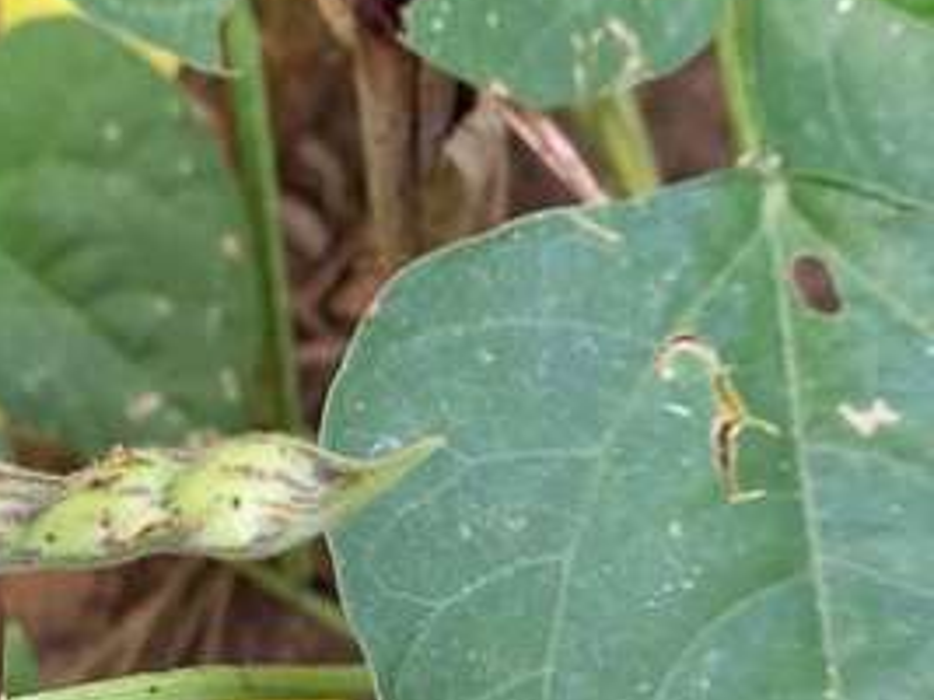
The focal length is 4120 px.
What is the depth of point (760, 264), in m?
0.36
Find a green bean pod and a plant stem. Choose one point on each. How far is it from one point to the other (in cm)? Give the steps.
Green bean pod: pixel (127, 505), depth ≈ 31.0 cm
Plant stem: pixel (264, 204), depth ≈ 47.9 cm
Difference in the image plane ≈ 3.9 cm
Depth difference = 47.9 - 31.0 = 16.9 cm
Total distance = sqrt(difference in the image plane^2 + depth difference^2) = sqrt(3.9^2 + 16.9^2) = 17.3 cm
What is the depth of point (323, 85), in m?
0.53
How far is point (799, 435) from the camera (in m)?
0.35
